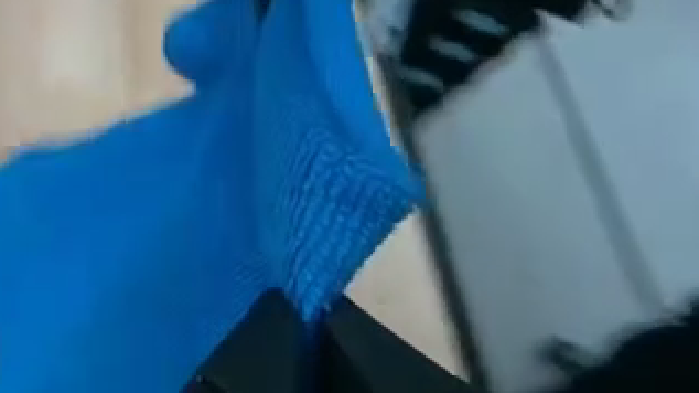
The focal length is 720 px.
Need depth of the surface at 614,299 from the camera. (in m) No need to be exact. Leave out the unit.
2.05
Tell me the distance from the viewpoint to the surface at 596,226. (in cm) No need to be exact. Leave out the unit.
217
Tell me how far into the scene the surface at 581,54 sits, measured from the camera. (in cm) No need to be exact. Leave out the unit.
262
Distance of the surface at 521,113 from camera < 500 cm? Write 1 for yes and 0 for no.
1
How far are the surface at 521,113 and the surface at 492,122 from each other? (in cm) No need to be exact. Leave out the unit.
15
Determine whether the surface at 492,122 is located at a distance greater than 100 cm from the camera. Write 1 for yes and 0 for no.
1
